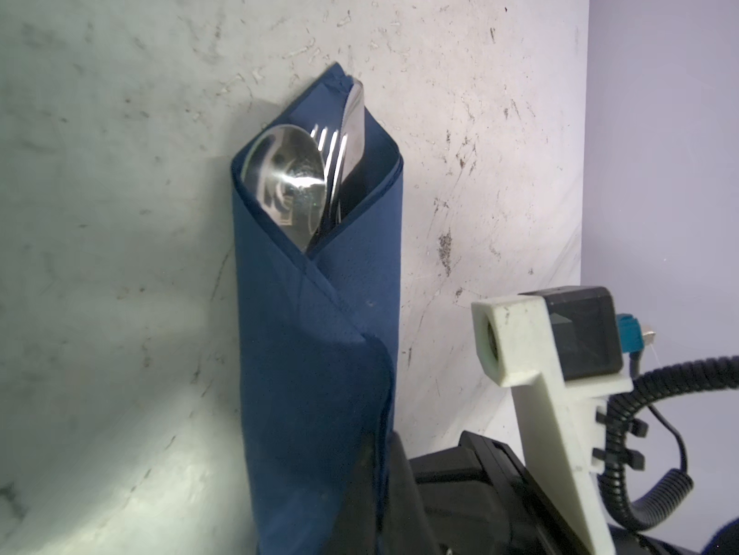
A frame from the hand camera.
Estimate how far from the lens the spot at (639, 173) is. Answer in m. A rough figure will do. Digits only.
0.44
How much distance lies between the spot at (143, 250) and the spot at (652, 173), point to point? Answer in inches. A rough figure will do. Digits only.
23
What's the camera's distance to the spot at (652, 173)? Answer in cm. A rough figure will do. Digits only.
43
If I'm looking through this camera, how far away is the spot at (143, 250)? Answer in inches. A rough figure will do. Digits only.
4
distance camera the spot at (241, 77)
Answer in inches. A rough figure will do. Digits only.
5
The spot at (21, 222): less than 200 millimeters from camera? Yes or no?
yes
